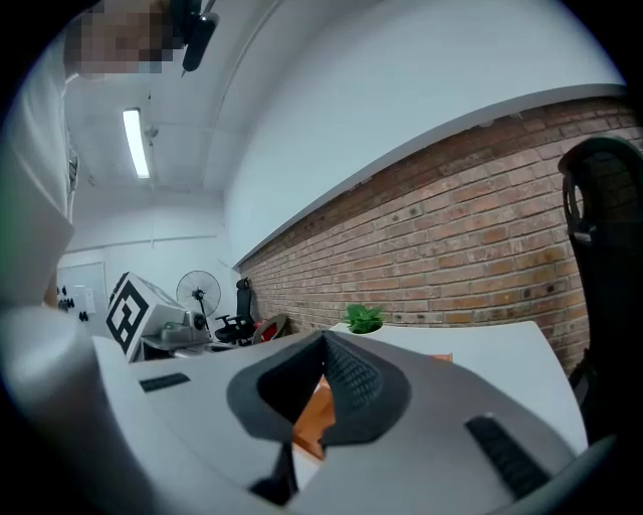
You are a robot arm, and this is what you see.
Operator: what depth is the spot at (x=280, y=332) at
Report lengths in m. Number only.
Robot: 1.27
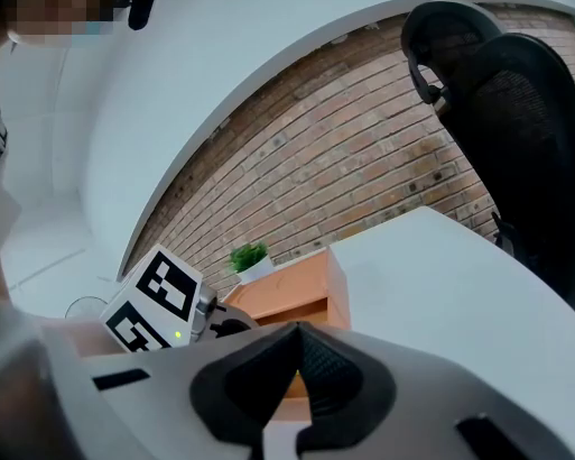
Operator: what depth is the spot at (x=442, y=251) at
Report lengths in m. Number only.
Robot: 0.23
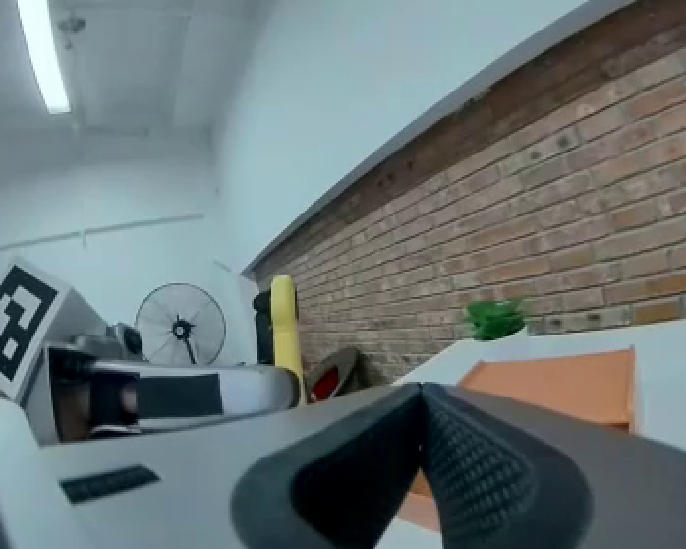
Operator: what depth is the spot at (x=683, y=248) at
Report lengths in m. Number only.
Robot: 0.38
